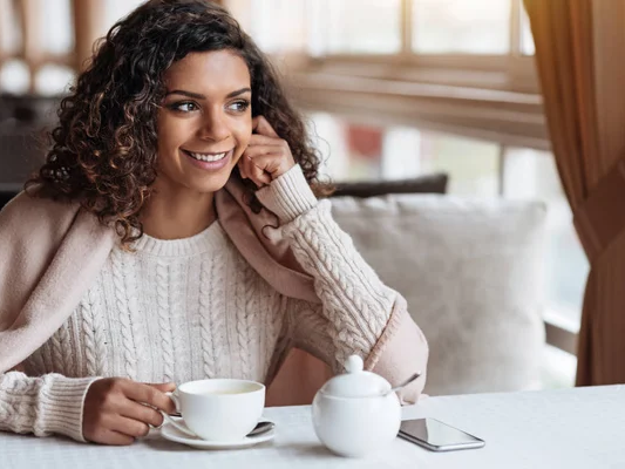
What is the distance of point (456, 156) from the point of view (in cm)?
547

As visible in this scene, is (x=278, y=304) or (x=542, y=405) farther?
(x=278, y=304)

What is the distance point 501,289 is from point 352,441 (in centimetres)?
161

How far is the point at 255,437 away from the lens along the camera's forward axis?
6.79 ft

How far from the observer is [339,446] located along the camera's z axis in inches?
77.3

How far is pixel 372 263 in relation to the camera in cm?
341

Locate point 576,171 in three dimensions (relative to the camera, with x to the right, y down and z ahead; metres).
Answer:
(0.51, -0.12, 3.28)

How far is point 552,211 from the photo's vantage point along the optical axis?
184 inches

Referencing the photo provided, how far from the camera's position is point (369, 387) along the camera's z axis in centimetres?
198

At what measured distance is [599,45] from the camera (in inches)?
125

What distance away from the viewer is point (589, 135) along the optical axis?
3.20 m

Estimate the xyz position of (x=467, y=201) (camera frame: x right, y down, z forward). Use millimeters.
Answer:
(329, -71, 3578)

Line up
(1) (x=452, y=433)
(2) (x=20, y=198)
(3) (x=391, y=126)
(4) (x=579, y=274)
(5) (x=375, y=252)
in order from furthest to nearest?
(3) (x=391, y=126), (4) (x=579, y=274), (5) (x=375, y=252), (2) (x=20, y=198), (1) (x=452, y=433)

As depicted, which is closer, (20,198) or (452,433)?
(452,433)

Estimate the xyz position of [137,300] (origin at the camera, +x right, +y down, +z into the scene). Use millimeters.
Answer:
(-283, 107, 2723)

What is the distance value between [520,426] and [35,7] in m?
11.0

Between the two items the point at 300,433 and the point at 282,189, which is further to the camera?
the point at 282,189

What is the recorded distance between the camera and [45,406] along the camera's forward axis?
7.26 feet

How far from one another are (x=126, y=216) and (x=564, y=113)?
1.08 m

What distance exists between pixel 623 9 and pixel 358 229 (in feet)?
2.28

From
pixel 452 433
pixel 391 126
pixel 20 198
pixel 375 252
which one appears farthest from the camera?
pixel 391 126

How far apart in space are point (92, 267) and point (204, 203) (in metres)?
0.26

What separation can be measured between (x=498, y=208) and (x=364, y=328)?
988mm
